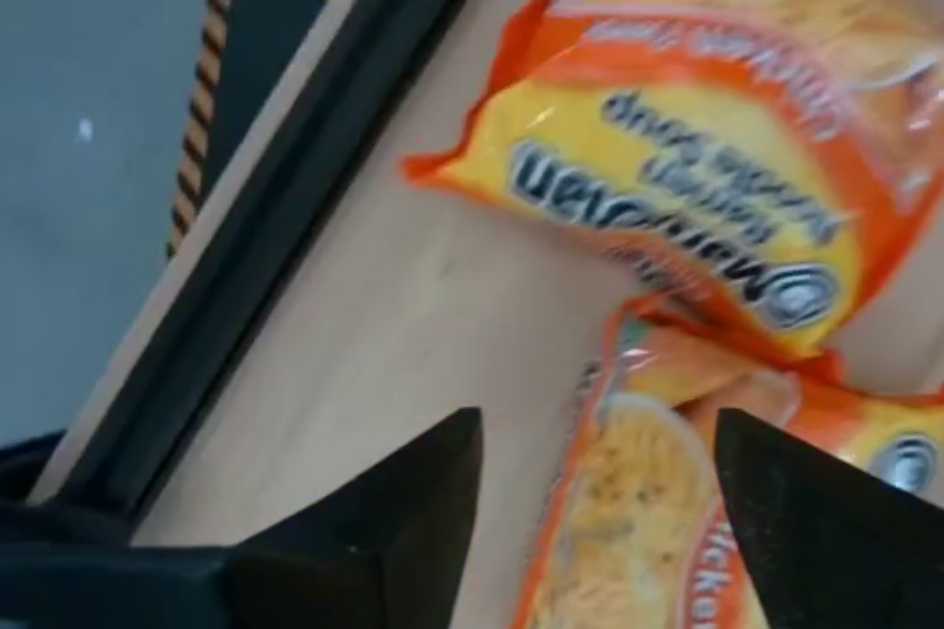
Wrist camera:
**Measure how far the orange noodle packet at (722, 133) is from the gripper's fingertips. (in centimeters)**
That's about 8.7cm.

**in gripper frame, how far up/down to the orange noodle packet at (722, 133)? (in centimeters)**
Go 5.2cm up.

